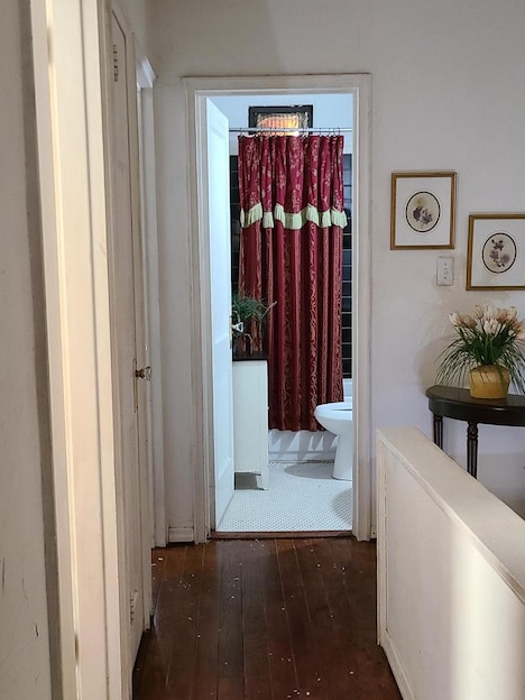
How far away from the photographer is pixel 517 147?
365 cm

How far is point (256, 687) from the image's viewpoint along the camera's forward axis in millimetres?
2466

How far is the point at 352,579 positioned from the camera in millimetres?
3317

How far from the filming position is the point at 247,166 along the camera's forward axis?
201 inches

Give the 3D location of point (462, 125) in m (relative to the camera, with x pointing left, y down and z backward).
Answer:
(-0.91, -1.02, -3.63)

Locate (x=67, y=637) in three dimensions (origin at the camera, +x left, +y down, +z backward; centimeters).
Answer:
(56, 83, -219)

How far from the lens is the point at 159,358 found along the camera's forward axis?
3.69m

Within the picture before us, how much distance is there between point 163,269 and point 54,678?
8.17 ft

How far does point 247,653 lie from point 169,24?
8.88 feet

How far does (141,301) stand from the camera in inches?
115

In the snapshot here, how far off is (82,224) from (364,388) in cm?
195

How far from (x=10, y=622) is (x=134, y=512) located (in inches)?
58.7

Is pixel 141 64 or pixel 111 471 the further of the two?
pixel 141 64

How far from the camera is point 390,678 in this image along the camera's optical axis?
8.23ft

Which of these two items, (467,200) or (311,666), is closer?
(311,666)

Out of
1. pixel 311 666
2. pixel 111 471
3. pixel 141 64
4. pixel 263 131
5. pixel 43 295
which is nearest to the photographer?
pixel 43 295

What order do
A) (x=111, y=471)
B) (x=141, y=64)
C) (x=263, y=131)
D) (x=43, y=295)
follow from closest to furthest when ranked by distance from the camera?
(x=43, y=295) → (x=111, y=471) → (x=141, y=64) → (x=263, y=131)

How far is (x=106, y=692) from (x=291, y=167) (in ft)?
12.1

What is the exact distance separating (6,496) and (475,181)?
304cm

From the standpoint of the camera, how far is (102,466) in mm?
2176

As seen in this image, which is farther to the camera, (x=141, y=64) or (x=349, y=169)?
(x=349, y=169)

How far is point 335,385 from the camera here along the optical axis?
17.3ft

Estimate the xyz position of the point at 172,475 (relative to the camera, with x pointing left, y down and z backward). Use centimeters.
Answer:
(44, 61, -376)
